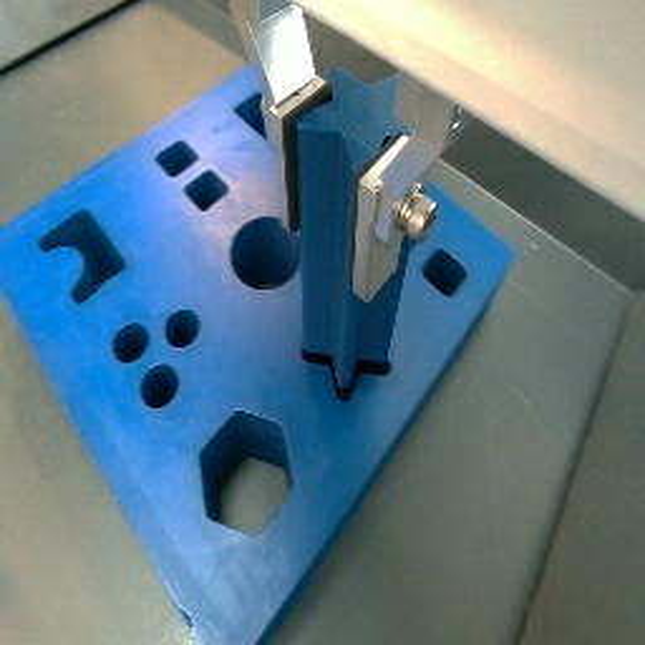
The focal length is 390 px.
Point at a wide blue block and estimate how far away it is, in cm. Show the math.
Position in the image: (167, 333)
Opposite edges: (27, 213), (383, 459)
Apparent size = √((383 - 27)² + (459 - 213)²) = 433 px
Real size ≈ 24.0 cm
Depth = focal length × real size / apparent size = 390 × 24.0 / 433 = 21.6 cm
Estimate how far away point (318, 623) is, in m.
0.200
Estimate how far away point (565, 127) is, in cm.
6.4
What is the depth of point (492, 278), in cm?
23.6
